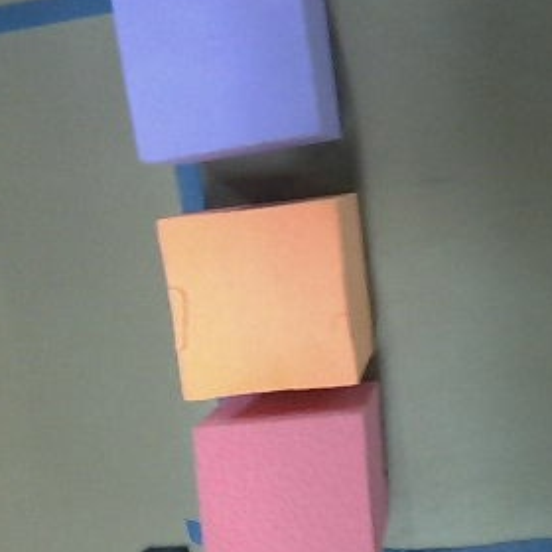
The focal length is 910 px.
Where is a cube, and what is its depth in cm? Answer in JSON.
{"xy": [223, 42], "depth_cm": 28.8}
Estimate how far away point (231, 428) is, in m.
0.304
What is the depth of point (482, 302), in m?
0.356
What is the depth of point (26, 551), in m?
0.378
